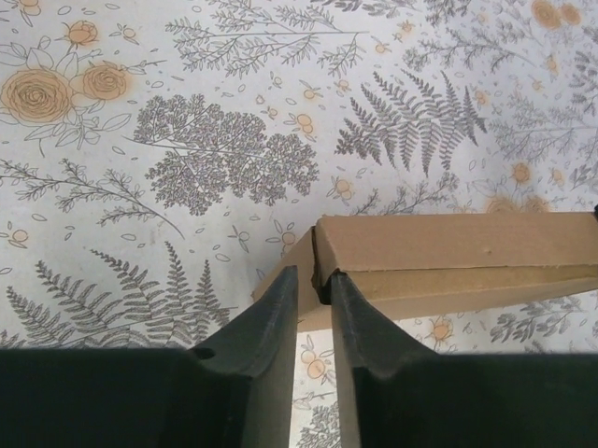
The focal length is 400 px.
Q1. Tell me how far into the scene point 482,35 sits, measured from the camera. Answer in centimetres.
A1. I'd estimate 39.6 centimetres.

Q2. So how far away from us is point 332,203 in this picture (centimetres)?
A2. It's 30.4 centimetres away.

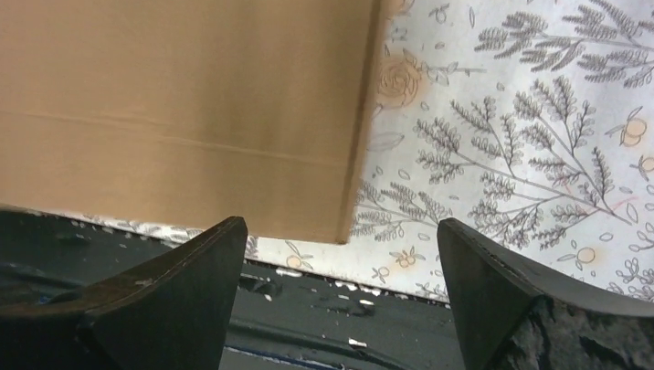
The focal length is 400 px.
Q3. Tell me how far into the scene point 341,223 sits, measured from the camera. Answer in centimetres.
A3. I'd estimate 20.7 centimetres.

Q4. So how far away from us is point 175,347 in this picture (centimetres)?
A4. It's 9.2 centimetres away.

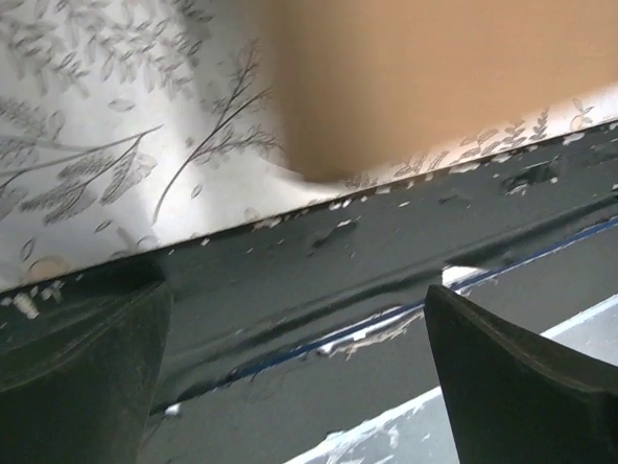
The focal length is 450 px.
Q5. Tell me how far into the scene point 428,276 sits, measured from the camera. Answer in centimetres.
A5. I'd estimate 20.8 centimetres.

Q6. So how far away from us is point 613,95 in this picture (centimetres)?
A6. It's 22.5 centimetres away.

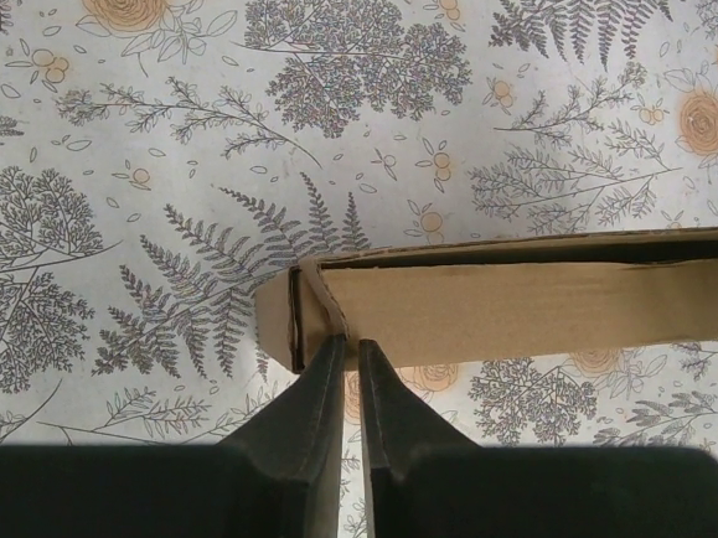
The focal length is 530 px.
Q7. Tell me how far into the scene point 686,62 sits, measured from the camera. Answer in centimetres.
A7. I'd estimate 36.1 centimetres.

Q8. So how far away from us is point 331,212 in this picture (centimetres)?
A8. It's 29.2 centimetres away.

